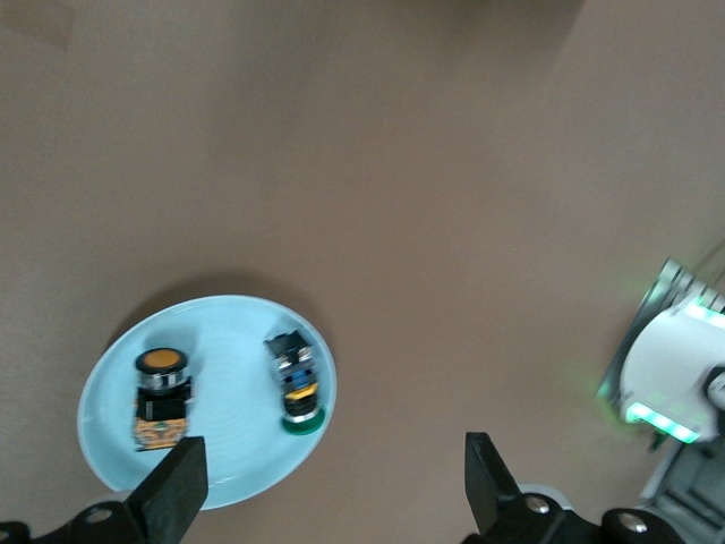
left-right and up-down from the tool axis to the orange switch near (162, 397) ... Left by 132 mm, down by 34 mm.
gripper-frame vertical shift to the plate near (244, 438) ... Down by 92 mm.
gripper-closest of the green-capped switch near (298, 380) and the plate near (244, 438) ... The green-capped switch.
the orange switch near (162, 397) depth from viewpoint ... 305 mm.
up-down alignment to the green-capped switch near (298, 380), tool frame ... Down by 31 mm.
